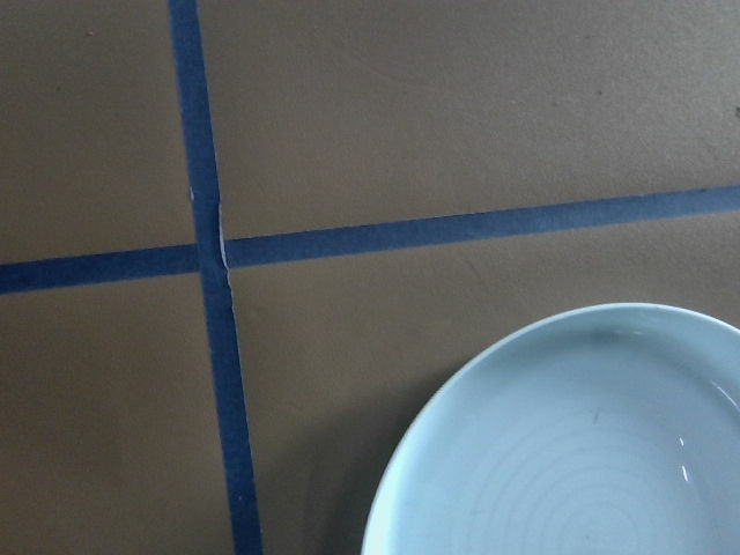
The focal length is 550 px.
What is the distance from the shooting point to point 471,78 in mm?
197

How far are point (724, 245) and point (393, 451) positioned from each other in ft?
0.49

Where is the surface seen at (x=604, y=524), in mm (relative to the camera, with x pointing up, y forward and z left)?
(-90, 207, -89)

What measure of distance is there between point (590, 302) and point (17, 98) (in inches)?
8.39

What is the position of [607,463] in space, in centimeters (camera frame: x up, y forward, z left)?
(-6.7, 20.6, -9.0)

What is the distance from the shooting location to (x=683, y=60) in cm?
20.6

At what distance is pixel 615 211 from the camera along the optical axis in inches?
8.08

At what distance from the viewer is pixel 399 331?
0.20 metres

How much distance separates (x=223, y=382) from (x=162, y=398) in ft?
0.07

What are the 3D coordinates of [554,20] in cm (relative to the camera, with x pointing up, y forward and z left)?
(9.7, 19.8, -6.7)

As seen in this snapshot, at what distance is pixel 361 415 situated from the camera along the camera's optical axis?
19.6cm

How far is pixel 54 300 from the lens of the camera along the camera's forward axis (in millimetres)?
186

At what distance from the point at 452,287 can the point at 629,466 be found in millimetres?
97

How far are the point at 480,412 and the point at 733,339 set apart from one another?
96 millimetres

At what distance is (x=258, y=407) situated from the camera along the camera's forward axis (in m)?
0.19

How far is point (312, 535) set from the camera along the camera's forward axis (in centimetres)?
19.8

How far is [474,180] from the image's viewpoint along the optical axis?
19.9 centimetres

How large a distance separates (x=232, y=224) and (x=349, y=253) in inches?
1.65
